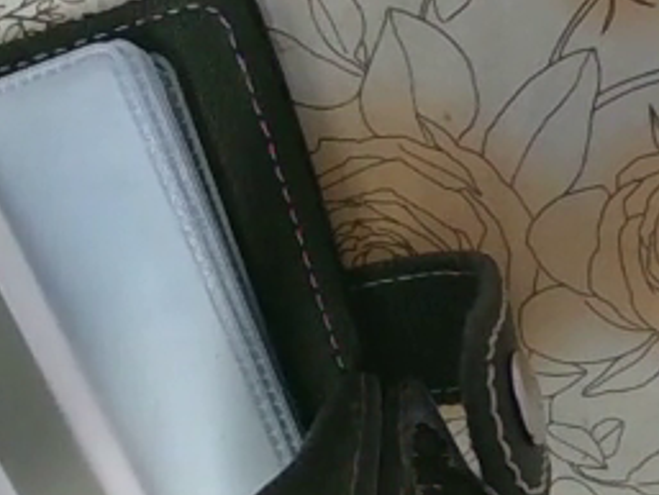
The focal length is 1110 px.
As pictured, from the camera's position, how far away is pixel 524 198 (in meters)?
0.141

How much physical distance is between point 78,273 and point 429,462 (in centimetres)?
6.5

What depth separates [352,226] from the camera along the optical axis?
14.9 centimetres

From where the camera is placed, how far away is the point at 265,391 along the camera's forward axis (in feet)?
0.487

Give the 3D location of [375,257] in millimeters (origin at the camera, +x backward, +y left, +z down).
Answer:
(-149, -6, 1)

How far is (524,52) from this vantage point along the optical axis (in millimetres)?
135

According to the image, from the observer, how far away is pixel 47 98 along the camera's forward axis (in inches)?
5.73

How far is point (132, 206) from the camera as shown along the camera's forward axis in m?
0.146

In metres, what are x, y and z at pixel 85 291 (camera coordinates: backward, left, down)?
(-0.155, 0.033, 0.006)

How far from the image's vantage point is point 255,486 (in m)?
0.154

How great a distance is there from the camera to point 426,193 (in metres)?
0.144

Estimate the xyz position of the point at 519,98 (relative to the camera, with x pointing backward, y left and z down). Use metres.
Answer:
(-0.137, -0.024, -0.018)

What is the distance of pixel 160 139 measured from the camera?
0.142m

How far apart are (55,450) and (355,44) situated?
2.91 inches

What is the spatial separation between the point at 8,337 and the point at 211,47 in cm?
5.1

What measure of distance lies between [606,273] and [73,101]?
0.236ft

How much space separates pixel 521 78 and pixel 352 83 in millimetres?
22
